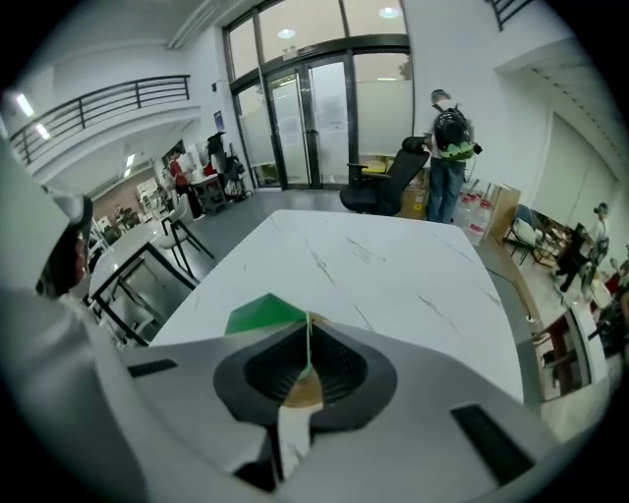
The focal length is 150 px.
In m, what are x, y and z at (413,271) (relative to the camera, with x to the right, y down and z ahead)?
(0.222, 0.052, 0.287)

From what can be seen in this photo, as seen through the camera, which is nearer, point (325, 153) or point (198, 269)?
point (198, 269)

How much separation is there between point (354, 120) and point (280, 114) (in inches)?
55.97

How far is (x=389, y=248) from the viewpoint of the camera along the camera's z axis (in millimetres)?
356

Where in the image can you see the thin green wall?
(263, 314)

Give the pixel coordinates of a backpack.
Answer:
(447, 134)

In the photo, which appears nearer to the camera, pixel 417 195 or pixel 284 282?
pixel 284 282

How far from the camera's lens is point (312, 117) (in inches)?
83.62

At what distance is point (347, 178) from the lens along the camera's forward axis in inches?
104.64

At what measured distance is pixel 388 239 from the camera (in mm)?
383

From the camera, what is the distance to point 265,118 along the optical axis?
7.825 ft

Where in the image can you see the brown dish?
(303,393)

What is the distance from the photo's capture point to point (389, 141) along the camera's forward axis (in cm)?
194.3

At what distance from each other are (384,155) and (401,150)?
102.3 cm

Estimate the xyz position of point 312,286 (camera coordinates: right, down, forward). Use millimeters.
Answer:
(0, 78, 296)

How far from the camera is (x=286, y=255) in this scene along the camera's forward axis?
0.38m

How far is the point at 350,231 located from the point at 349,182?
2610 millimetres

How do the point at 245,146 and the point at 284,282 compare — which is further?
the point at 245,146

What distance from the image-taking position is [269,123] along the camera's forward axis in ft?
7.80

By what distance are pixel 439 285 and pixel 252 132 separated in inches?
156.01
